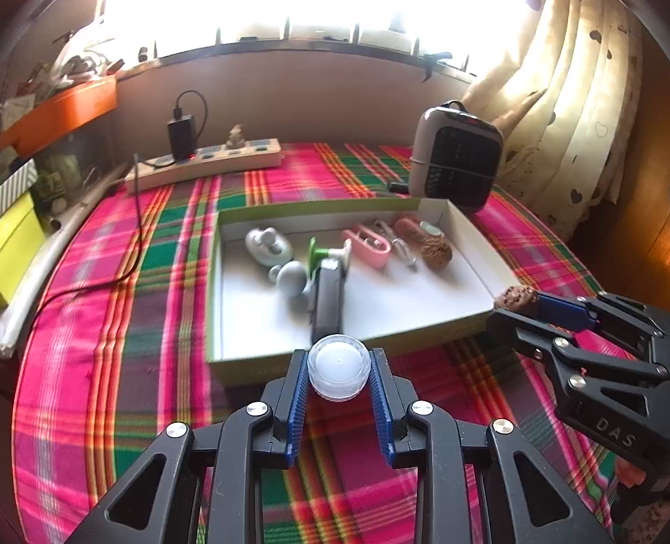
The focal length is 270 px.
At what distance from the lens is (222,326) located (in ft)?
0.572

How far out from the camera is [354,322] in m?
0.190

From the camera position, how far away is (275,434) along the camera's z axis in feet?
0.225

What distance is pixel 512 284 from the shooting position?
0.197 m

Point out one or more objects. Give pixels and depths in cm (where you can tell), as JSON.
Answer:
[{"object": "grey fan heater", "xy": [455, 162], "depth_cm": 27.9}, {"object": "black charger", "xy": [182, 138], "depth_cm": 31.8}, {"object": "white lid", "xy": [339, 370], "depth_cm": 10.9}, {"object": "curtain", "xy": [568, 101]}, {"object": "black box", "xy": [328, 302], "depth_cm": 16.7}]

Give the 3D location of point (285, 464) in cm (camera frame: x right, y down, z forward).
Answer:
(-1.4, 5.5, 6.2)

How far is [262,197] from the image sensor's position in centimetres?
30.5

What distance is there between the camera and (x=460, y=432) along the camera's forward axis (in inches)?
2.54

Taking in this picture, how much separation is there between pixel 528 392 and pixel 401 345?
0.120m

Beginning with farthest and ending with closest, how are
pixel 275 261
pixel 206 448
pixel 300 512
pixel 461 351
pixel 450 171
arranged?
pixel 450 171 > pixel 275 261 > pixel 461 351 > pixel 300 512 > pixel 206 448

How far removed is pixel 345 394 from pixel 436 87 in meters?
0.640

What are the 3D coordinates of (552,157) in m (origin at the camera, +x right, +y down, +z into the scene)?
(0.602, -0.333, 0.518)

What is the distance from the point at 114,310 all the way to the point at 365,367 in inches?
8.35

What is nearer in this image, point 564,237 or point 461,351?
point 461,351

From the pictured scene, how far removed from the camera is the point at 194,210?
0.922ft

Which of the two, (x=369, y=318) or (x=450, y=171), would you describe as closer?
(x=369, y=318)

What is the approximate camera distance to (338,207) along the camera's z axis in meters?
0.248

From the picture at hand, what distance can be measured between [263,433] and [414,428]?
4.6 centimetres
